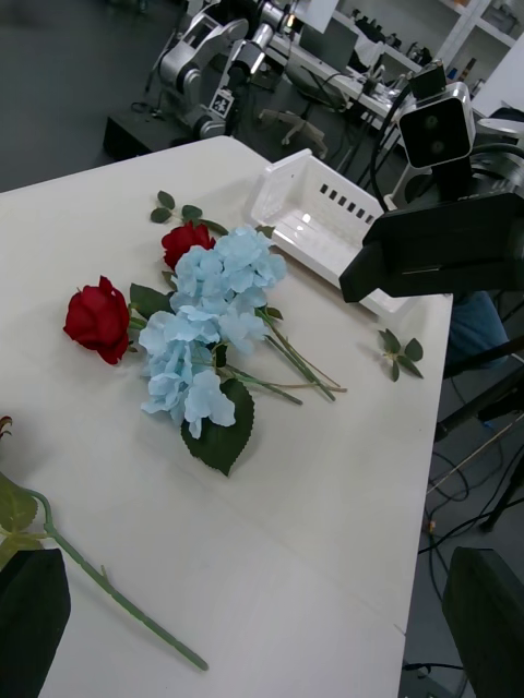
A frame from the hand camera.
In this image, which is closer: the surface at x=374, y=687 or the surface at x=204, y=244? the surface at x=374, y=687
the depth at the surface at x=223, y=368, in centimetres? around 52.6 centimetres
How far is the surface at x=76, y=409 from me, looking through this camera, in centimetres? around 44.0 centimetres
How far into the scene is the surface at x=201, y=67, counting from the camera, in centimetres? around 194.4 centimetres
